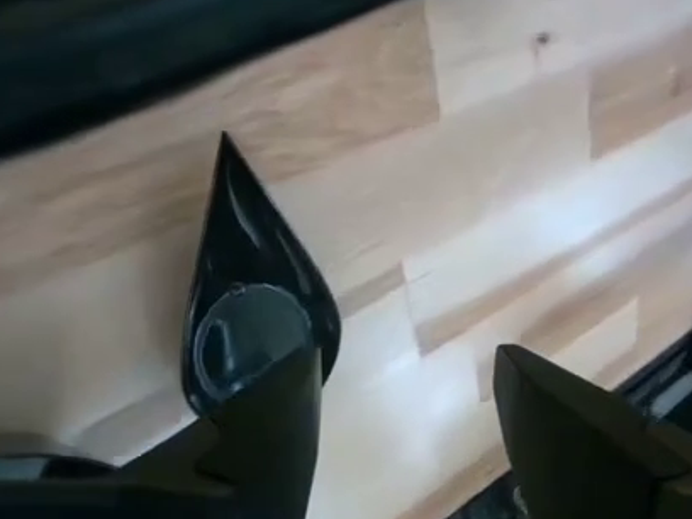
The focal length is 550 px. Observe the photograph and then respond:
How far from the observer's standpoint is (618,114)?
0.224 m

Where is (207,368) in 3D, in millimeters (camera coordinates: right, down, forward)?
(-38, 30, 150)

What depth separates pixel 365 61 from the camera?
0.163 metres

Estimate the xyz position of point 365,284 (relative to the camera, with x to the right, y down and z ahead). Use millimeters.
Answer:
(7, 8, 186)

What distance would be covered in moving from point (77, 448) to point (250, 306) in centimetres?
6.3

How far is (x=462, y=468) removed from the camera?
0.248 metres

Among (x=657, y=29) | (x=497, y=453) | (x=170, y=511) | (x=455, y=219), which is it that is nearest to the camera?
(x=170, y=511)

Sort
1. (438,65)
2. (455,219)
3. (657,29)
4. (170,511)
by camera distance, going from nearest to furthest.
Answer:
1. (170,511)
2. (438,65)
3. (455,219)
4. (657,29)

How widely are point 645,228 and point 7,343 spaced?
261 millimetres

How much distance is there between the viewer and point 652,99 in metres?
0.233

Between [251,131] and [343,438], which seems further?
[343,438]

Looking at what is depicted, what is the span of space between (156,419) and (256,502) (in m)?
0.109

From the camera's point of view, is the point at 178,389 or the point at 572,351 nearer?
the point at 178,389

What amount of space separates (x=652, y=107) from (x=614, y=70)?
0.033 m

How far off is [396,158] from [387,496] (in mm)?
142

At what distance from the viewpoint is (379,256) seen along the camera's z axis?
0.185m

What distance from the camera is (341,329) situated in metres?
0.188

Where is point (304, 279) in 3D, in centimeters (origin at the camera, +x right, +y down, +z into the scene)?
(-1.2, 0.6, 15.9)

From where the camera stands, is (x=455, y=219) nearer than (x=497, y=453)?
Yes

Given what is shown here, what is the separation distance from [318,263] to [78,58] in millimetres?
85

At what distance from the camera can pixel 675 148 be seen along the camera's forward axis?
0.253m

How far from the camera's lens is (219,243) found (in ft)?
0.467

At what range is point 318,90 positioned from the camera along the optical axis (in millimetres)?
157
